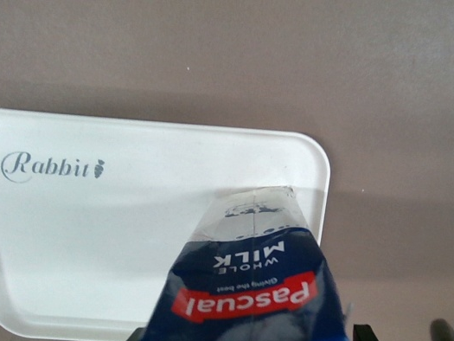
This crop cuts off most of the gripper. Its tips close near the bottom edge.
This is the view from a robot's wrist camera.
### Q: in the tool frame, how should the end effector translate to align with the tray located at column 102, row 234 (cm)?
left: 14.1 centimeters / up: 2.2 centimeters

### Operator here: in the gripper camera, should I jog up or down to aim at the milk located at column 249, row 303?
up

